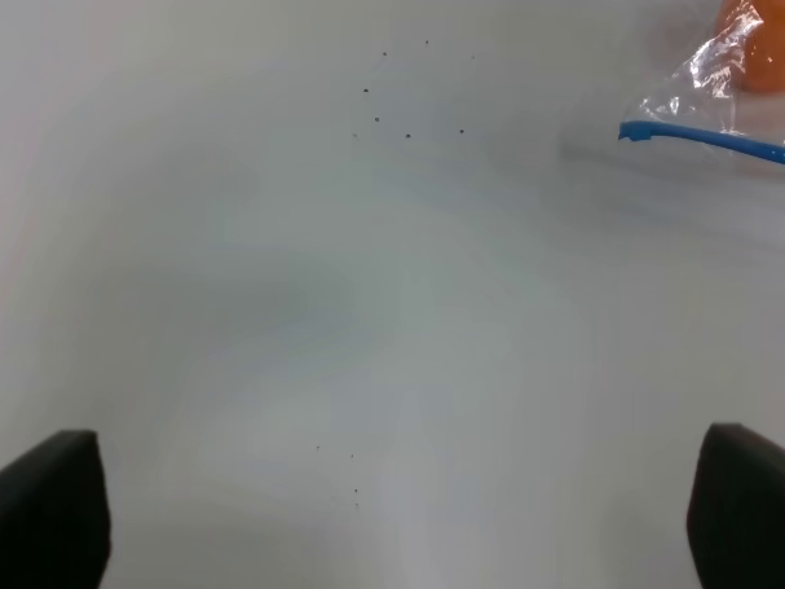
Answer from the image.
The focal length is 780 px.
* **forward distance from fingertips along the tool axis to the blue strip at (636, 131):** 0.360 meters.
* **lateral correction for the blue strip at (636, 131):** Right.
